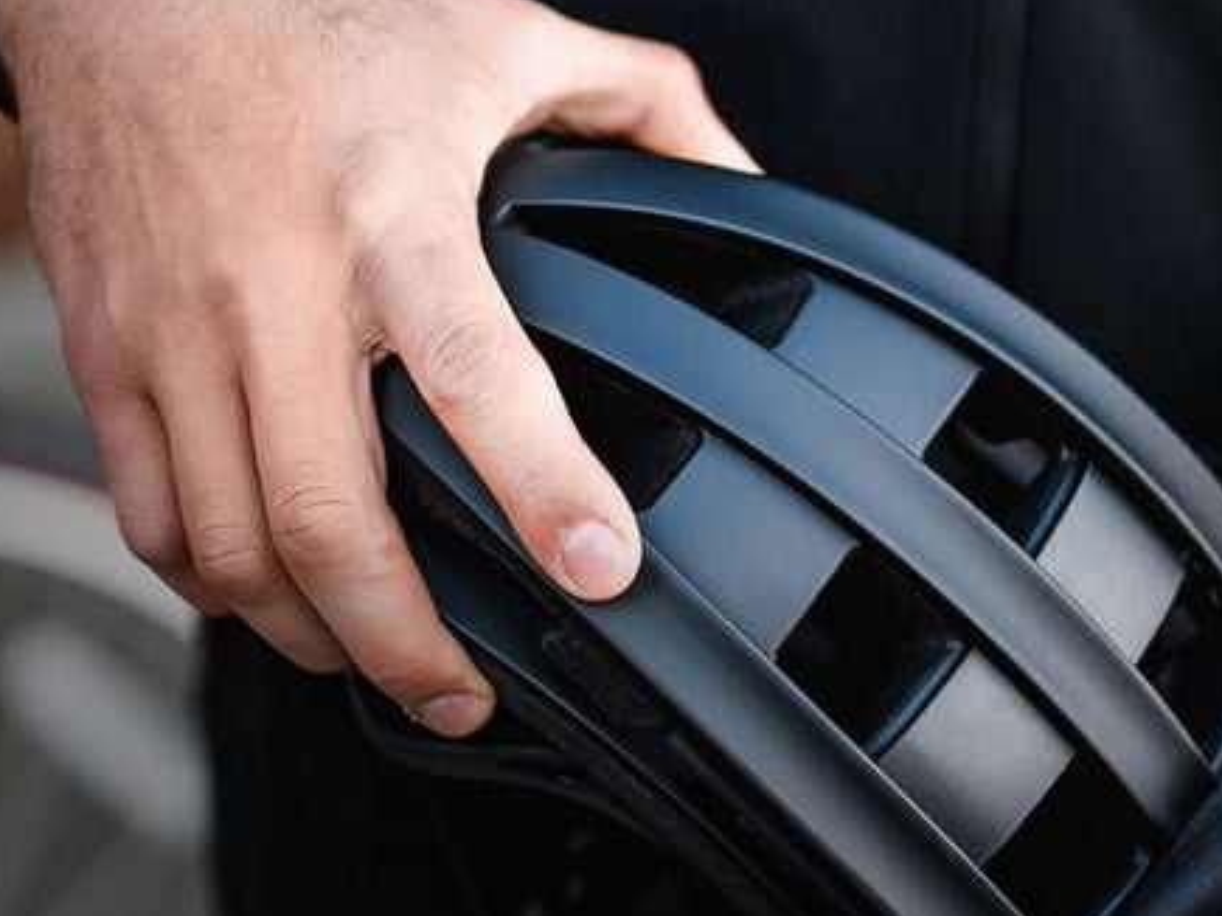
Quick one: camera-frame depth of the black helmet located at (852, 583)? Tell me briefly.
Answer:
Roughly 63.2cm from the viewpoint.
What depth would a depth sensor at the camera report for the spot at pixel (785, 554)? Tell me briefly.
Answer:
It's 57.8cm away.
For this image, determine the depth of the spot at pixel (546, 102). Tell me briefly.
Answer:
The spot at pixel (546, 102) sits about 61.7cm away.
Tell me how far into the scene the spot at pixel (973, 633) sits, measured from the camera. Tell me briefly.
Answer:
58.8cm.
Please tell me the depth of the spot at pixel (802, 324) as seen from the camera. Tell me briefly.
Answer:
60.7cm from the camera.
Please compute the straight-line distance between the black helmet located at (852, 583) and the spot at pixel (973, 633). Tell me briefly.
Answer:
5.1cm or so.
